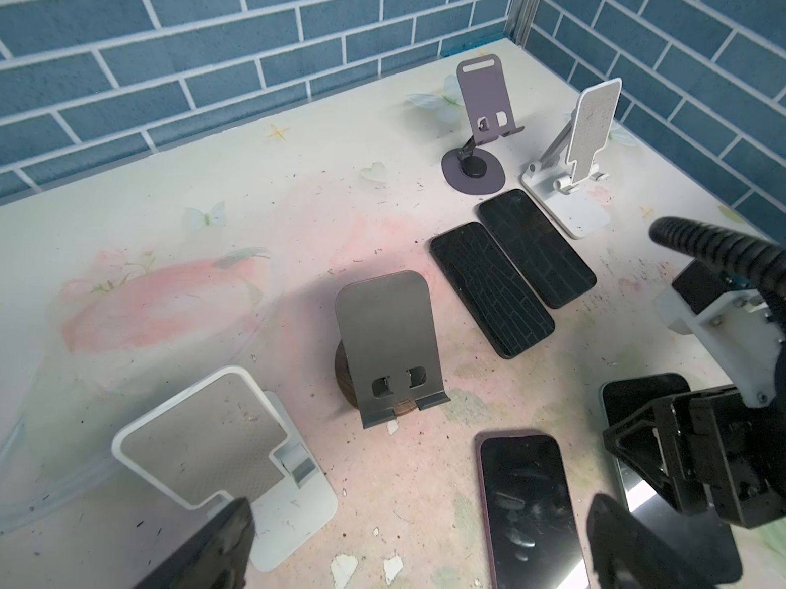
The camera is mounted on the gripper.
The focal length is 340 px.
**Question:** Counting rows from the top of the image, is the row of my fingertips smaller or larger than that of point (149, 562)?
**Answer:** smaller

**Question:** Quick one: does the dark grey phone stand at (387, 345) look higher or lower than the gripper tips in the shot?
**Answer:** higher

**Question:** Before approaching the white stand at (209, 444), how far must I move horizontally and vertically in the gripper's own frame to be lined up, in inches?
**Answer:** left by 4.4 and down by 2.1

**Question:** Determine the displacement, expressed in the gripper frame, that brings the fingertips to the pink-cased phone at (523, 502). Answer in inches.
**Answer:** right by 3.2, down by 6.2 and forward by 4.3

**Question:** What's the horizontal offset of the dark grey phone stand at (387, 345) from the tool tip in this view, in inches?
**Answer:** left by 0.9

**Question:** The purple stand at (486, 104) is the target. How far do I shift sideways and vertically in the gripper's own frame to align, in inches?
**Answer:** right by 2.9 and up by 4.2

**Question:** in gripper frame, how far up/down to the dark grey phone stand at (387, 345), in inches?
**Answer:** down by 1.8

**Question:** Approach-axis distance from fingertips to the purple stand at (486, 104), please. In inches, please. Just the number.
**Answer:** 14.4

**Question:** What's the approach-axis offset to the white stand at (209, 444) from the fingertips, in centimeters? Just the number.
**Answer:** 6.7

